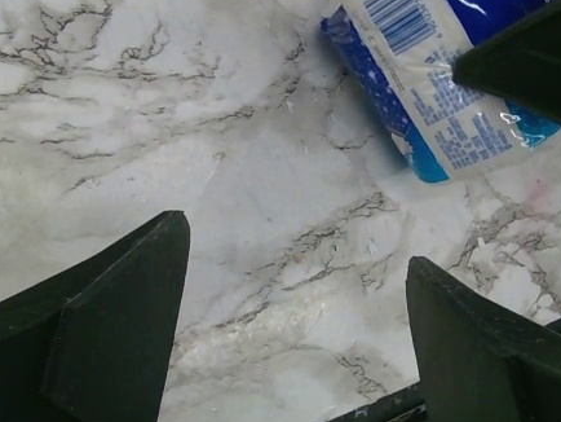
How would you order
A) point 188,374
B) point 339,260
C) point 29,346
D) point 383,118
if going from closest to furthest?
point 29,346 → point 188,374 → point 383,118 → point 339,260

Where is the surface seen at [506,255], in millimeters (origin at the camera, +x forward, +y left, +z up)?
(350, -160, -32)

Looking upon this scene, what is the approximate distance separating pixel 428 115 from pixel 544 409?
199mm

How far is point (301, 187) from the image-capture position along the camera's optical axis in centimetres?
27.9

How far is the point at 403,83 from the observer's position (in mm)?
242

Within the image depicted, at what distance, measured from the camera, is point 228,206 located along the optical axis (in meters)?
0.26

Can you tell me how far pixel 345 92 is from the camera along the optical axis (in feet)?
0.98

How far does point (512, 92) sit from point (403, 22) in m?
0.06

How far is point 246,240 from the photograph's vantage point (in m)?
0.26

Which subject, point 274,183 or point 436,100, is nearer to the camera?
point 436,100

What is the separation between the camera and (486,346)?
0.266 ft

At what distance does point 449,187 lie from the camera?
1.083ft

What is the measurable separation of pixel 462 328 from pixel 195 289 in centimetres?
17.2

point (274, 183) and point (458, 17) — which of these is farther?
point (274, 183)

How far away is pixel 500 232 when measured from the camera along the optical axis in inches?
13.78

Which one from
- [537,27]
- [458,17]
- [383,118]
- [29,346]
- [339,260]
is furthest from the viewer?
[339,260]

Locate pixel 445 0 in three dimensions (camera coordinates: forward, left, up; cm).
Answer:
(21.7, -7.3, 9.3)

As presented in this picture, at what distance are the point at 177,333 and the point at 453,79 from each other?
0.17 meters

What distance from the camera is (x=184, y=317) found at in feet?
0.80

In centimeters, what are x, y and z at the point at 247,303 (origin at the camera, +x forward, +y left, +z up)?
(25.9, 1.6, -4.7)

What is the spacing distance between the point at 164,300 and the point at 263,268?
13.7cm

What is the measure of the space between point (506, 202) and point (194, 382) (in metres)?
0.25

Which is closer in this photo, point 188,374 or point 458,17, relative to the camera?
point 458,17
